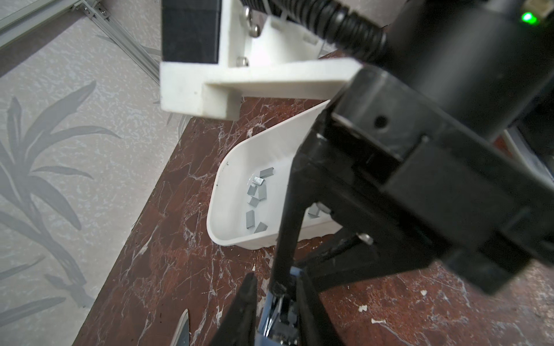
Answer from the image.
(1) Need depth of the staples @ (261,193) from the camera. Measure in cm. A rough figure will do. Say it as you would aloud.
Solution: thirty-three centimetres
(2) Along the viewing direction, how far away is the white tray @ (216,204), in cm? A rough figure will do. Say it as you would aloud.
Solution: twenty-nine centimetres
(3) What distance separates the point at (218,17) from the camera, in cm? A rough figure will do. Say it as you would aloud.
Solution: eight centimetres
(4) what depth is the point at (227,215) at
Measure in cm. A rough figure will do. Say it as you would aloud.
Solution: thirty centimetres
(5) need distance the white tray @ (216,204) to the staples @ (261,193)
Measure in cm. A rough figure will do. Say it as you would aloud.
Solution: eight centimetres
(6) What's the as-the-crow-flies distance from the point at (129,151) to the point at (218,17), in cm? A rough figure will do. Say it as you would aloud.
Solution: sixty-four centimetres
(7) Measure how far the point at (487,25) and the point at (97,206) are from each other. Measure in cm. A rough figure will do. Say it as you would aloud.
Solution: sixty-eight centimetres
(8) distance camera the point at (487,25)
Measure in cm. A rough figure will do. Say it as you would aloud.
Solution: six centimetres
